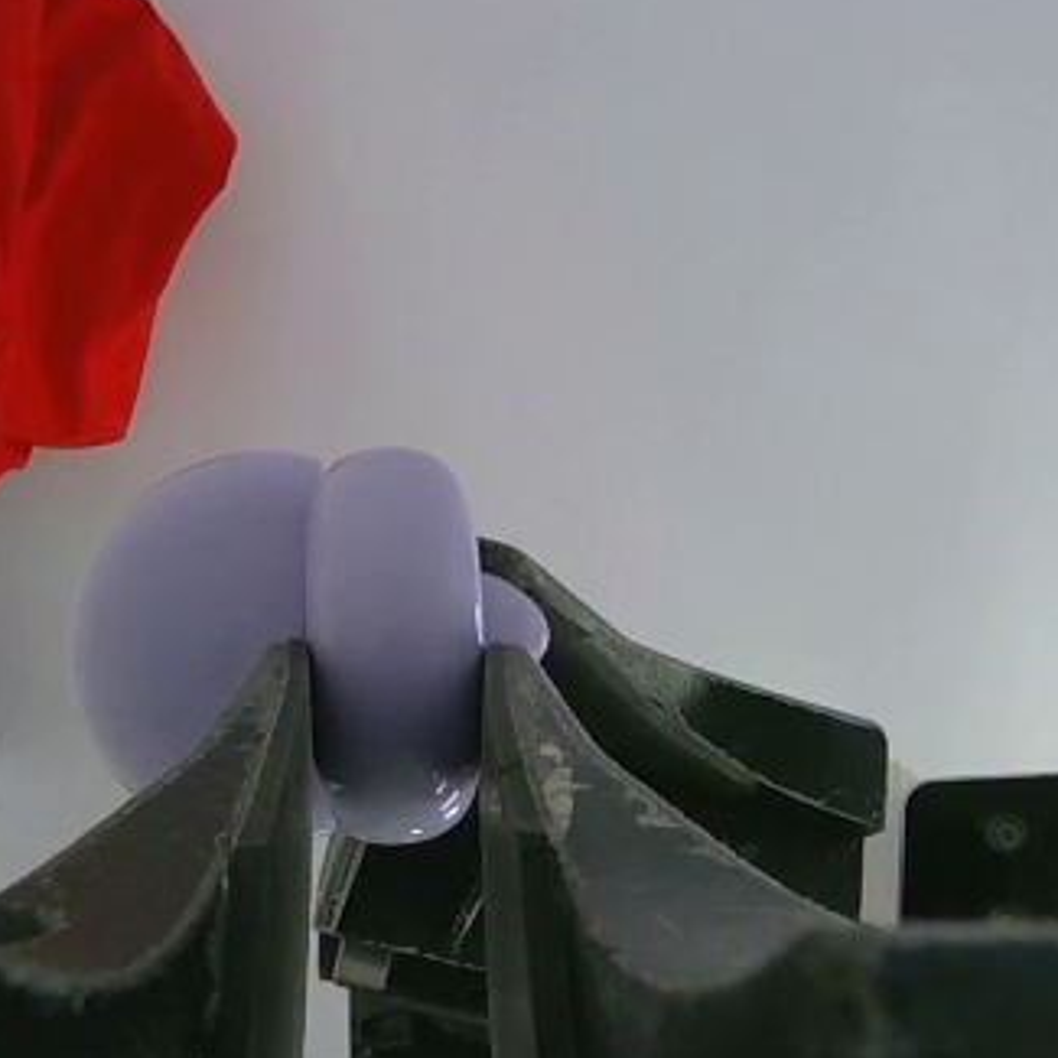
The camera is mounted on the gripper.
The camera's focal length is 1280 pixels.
gripper opening for the purple disc @ (392,545) = 1.8 cm
the purple disc @ (392,545) span = 4.5 cm
